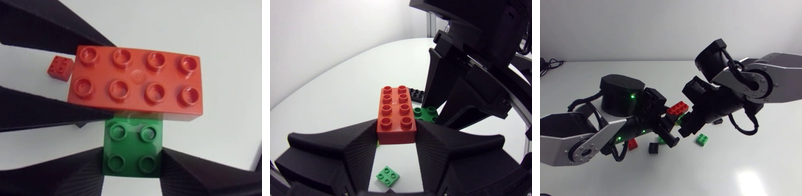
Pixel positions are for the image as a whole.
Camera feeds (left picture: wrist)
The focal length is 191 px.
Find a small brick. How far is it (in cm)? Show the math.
Pixel: (134, 148)
Edges: (104, 145), (162, 146)
Apparent span = √((162 − 104)² + (146 − 145)²) = 58 px
Actual span ≈ 3.1 cm
Depth = focal length × actual span ÷ apparent span = 191 × 3.1 ÷ 58 = 10.2 cm
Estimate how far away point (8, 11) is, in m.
0.066
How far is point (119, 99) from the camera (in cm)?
8.0
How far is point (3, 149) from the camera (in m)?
0.241
